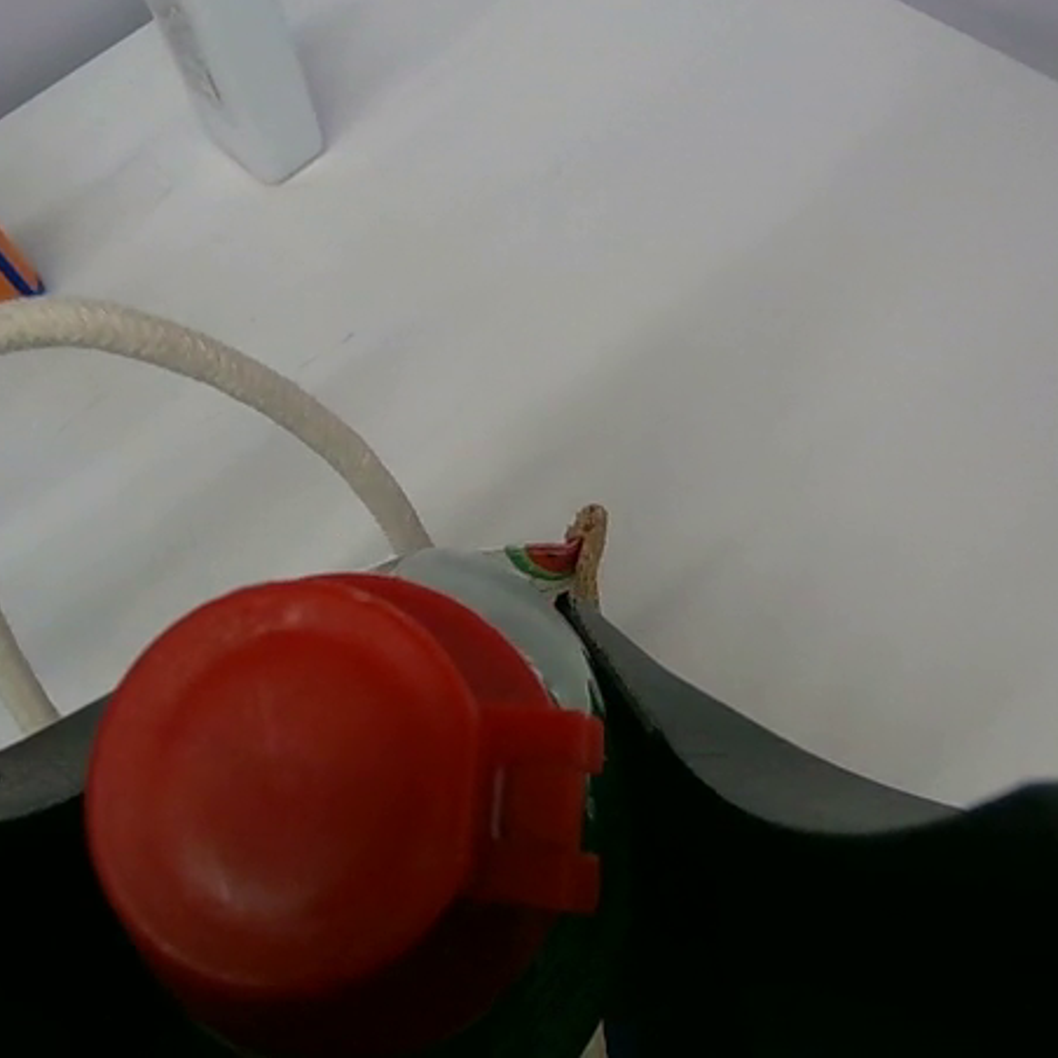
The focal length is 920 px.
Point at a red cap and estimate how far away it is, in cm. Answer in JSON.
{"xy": [331, 759], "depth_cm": 6.4}
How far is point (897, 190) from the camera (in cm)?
45.9
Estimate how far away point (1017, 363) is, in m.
0.41
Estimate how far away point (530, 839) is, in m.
0.07
